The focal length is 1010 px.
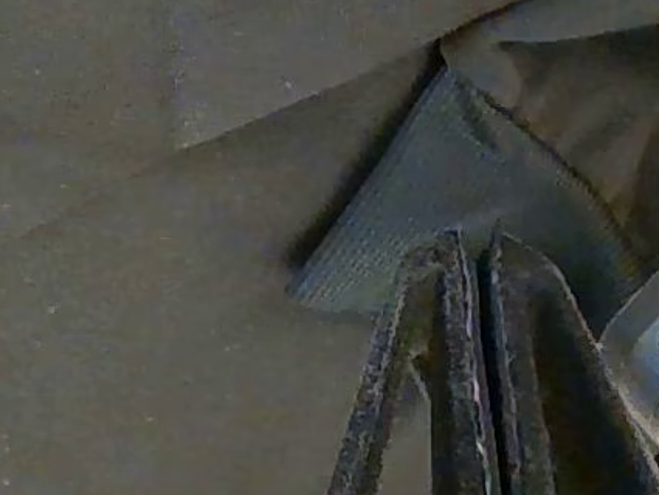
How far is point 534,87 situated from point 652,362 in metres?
0.094

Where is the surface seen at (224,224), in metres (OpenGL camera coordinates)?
(-0.020, 0.004, -0.194)

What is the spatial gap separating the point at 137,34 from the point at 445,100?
6.0 cm

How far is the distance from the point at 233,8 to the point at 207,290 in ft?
0.187

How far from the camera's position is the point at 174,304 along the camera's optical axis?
200mm

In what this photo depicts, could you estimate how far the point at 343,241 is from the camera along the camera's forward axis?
205 millimetres

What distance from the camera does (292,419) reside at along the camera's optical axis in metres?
0.230

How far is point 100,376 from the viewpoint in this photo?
20.2cm

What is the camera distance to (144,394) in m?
0.209

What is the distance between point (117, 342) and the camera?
20.0 cm

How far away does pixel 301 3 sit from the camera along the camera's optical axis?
0.173 m

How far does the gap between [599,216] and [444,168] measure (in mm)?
39

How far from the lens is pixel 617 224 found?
0.711 ft

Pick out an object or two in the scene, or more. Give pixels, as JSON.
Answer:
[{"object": "ribbed band", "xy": [422, 197]}]

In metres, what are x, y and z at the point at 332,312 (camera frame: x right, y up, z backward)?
(0.001, -0.014, -0.218)
